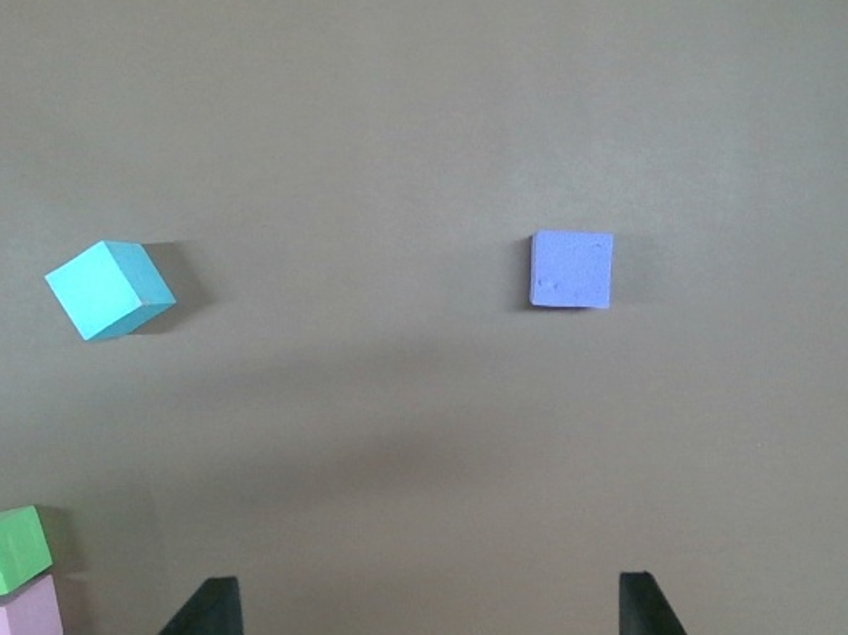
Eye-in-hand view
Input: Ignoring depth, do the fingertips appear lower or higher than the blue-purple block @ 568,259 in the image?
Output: lower
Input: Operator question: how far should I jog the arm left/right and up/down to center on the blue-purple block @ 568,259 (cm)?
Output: right by 8.8 centimeters; up by 9.0 centimeters
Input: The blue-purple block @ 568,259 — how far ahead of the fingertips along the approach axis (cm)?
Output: 35.7 centimeters
